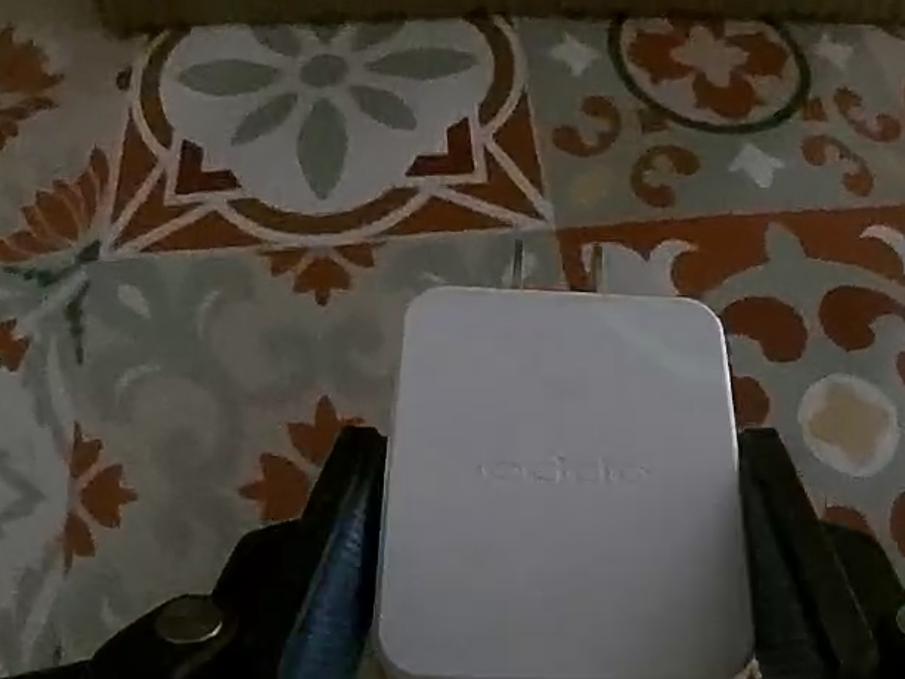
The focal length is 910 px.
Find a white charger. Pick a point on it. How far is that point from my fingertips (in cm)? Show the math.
Where the fingertips would meet: pixel (555, 460), depth ≈ 13.1 cm
White charger: pixel (563, 548), depth ≈ 9.9 cm
Ahead = object depth - fingertip depth = 9.9 - 13.1 = -3.2 cm
Right of the fingertips ≈ 0.1 cm
Down from the fingertips ≈ 0.2 cm
Distance = √(ahead² + right² + down²) = √((-3.2)² + 0.1² + 0.2²) = 3.2 cm
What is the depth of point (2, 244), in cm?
16.3
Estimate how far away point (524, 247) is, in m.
0.176
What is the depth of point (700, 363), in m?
0.116
